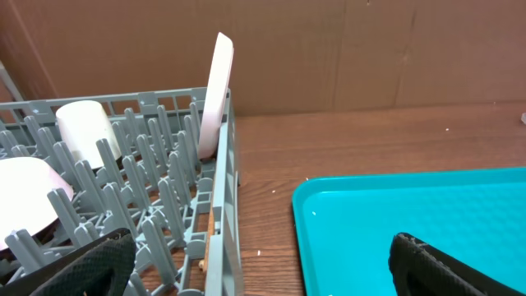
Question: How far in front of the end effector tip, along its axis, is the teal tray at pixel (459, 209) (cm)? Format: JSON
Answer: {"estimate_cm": 19.3}

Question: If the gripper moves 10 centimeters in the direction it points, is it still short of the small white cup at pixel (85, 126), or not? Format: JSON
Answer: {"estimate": true}

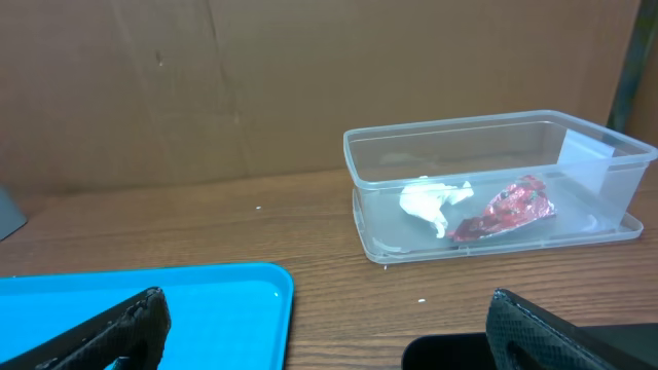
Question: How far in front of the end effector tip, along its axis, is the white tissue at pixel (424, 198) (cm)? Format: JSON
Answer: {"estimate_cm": 23.2}

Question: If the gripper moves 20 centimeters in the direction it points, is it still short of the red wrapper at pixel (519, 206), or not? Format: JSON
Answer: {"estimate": true}

